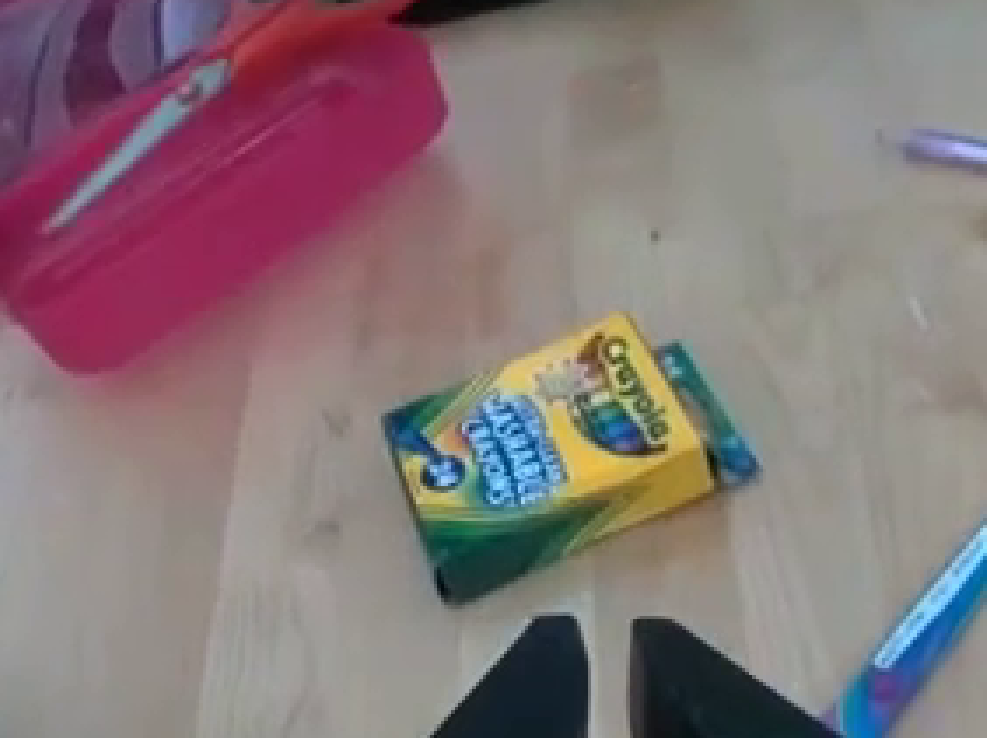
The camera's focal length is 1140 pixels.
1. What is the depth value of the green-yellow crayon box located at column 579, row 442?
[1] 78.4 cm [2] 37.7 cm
2
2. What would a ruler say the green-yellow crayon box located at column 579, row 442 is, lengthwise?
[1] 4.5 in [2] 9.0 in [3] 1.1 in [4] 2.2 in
1
